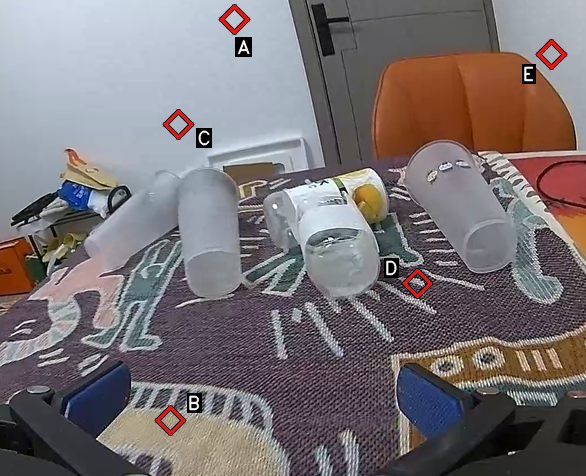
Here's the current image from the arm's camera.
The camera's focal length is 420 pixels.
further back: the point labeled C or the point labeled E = The point labeled C
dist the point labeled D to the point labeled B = 9.0 inches
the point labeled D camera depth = 13.7 inches
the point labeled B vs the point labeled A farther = The point labeled A
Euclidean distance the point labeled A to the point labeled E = 51.0 inches
